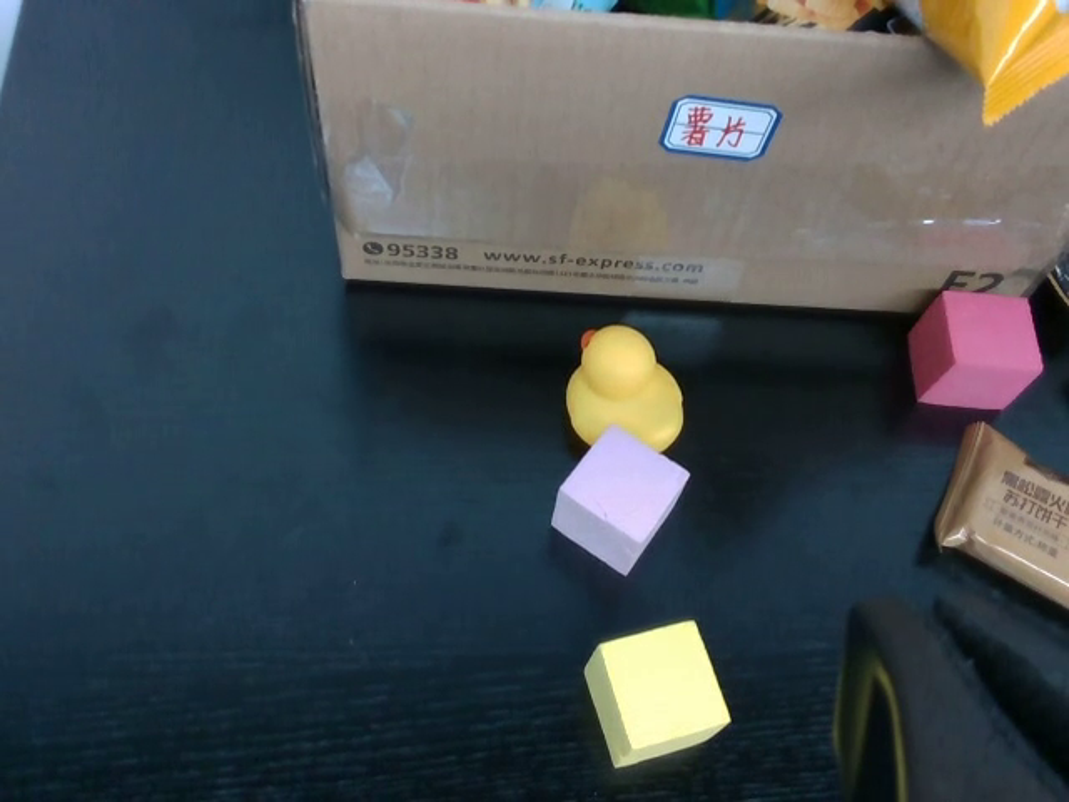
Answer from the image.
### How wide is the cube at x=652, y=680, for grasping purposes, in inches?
Roughly 1.7 in.

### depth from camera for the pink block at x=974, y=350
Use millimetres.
Close to 430 mm.

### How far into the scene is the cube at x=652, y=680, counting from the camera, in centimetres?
It's 34.5 cm away.

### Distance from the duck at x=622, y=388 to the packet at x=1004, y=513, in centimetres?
approx 16.4 cm

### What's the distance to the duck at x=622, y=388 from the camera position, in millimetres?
Depth: 406 mm.

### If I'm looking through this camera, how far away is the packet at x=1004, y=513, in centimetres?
I'd estimate 41.4 cm.

